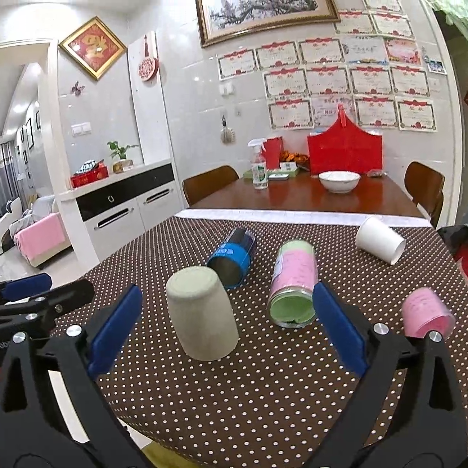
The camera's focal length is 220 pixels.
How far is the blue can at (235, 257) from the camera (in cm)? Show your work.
Physical size ≈ 6.3 cm
Edges: (220, 245), (249, 268)
Size in pixels = √((249 - 220)² + (268 - 245)²) = 37 px
Distance from the camera = focal length · physical size / size in pixels = 220 · 6.3 / 37 = 37.5 cm
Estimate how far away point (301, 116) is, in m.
1.20
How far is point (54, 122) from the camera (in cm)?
108.9
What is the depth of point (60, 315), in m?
0.10
